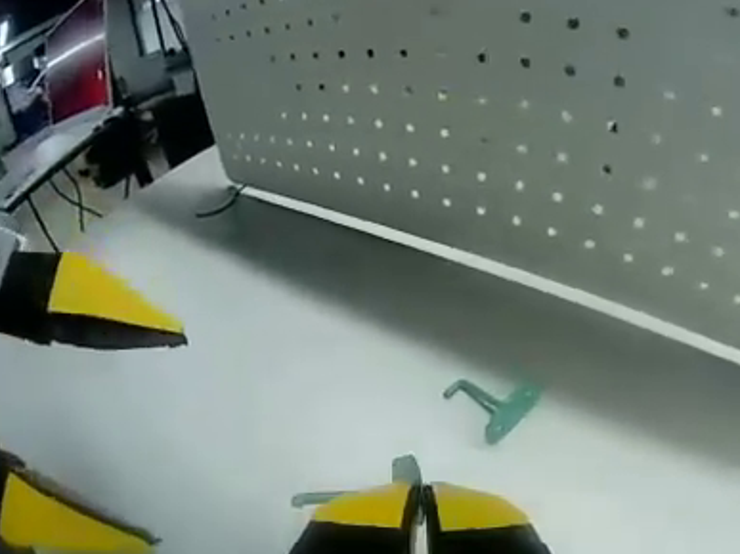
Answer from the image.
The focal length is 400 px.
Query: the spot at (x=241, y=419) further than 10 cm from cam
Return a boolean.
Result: True
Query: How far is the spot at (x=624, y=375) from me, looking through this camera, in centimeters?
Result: 20.1 cm
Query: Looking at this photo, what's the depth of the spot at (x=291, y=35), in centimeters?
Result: 26.4 cm
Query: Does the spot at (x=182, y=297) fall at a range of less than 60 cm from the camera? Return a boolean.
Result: True
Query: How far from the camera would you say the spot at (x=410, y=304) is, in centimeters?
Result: 27.6 cm
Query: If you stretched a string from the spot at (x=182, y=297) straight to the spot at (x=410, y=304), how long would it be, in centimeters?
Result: 19.7 cm
